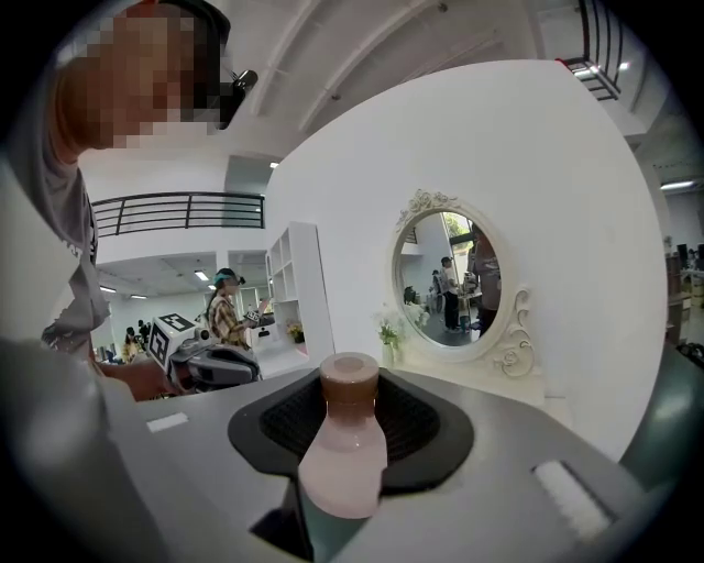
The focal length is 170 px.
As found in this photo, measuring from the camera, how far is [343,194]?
110.5cm

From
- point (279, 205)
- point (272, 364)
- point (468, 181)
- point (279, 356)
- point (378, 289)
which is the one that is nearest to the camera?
point (468, 181)

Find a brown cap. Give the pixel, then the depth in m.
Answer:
(349, 383), 0.079 m

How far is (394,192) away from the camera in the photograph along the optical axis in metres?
0.775

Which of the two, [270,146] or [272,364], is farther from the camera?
[270,146]

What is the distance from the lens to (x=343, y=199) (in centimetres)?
110.6

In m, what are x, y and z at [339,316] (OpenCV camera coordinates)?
(-0.108, 0.261, 1.302)

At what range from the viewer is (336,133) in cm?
111.1

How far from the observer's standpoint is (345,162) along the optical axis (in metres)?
1.049

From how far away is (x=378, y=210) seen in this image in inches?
34.33

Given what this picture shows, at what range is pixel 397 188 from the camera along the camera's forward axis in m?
0.754

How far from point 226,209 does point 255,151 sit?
1.651 m

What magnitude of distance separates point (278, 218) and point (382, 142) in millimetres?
2084

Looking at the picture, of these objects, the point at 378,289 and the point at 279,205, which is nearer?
the point at 378,289

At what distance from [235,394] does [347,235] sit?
1.129 meters

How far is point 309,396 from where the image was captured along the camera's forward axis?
0.248 feet

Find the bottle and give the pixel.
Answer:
(342, 456)

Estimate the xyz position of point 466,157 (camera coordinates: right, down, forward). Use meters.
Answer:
(0.443, -0.490, 0.476)

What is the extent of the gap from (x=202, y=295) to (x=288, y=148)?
4.377 metres
